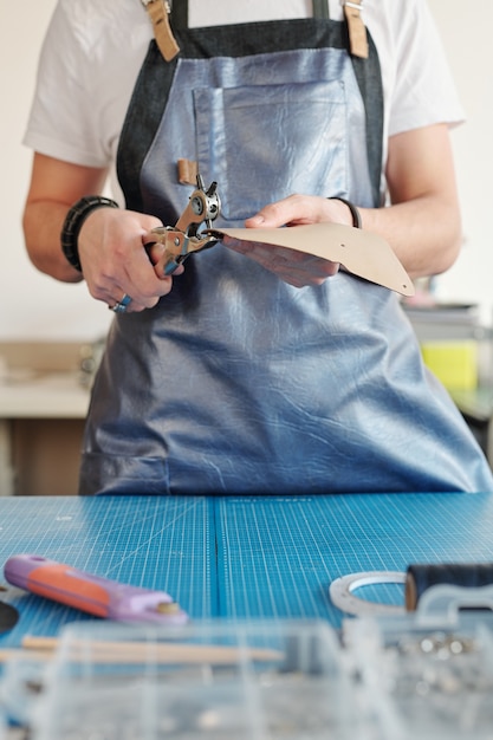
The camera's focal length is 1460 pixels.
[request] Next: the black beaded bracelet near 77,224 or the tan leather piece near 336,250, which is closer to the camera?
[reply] The tan leather piece.
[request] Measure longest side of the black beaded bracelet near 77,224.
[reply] 0.08 m.
